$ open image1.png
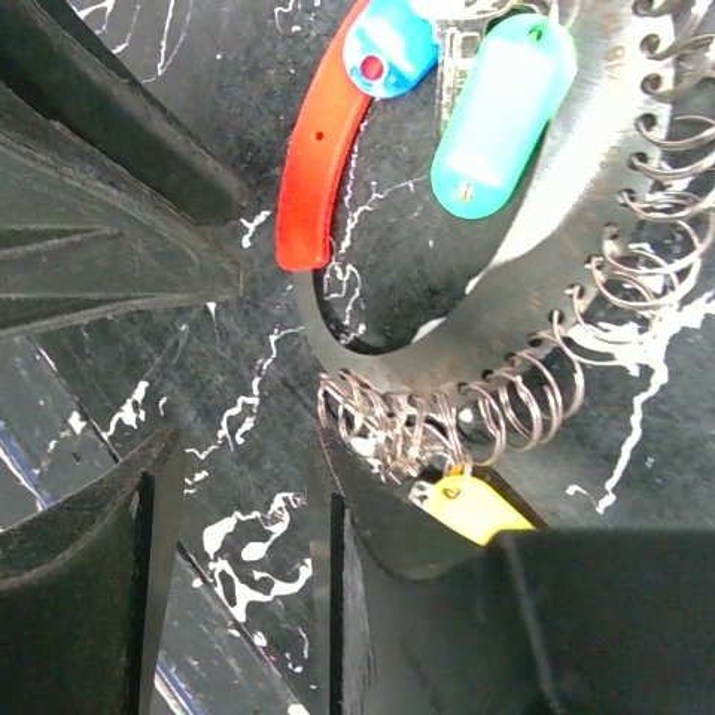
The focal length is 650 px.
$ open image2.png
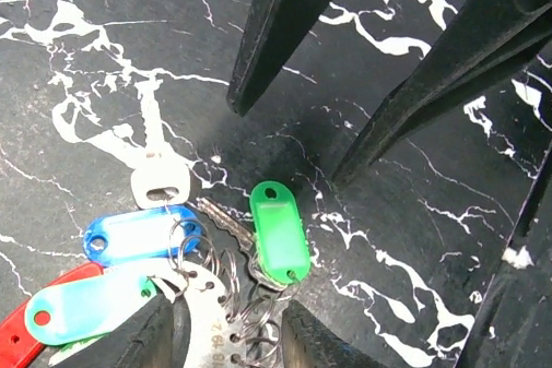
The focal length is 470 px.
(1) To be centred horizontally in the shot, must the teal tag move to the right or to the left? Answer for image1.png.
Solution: left
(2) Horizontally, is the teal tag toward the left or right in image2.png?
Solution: left
